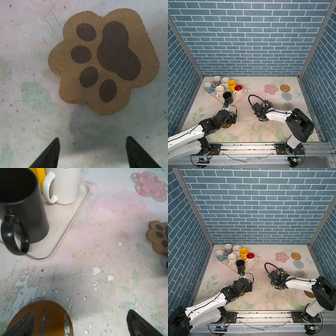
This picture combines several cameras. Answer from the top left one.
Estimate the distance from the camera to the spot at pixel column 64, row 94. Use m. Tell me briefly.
Roughly 0.117 m.

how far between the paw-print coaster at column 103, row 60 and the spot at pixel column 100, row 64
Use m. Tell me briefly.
About 0.005 m apart.

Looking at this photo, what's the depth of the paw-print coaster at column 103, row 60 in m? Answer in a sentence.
The camera is 0.114 m from the paw-print coaster at column 103, row 60.

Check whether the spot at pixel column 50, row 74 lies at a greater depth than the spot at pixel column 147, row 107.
Yep.

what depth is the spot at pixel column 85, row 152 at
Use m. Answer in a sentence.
It's 0.112 m away.

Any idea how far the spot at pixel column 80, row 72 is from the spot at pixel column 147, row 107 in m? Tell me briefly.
roughly 0.088 m

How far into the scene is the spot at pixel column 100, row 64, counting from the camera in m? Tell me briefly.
Looks like 0.115 m.

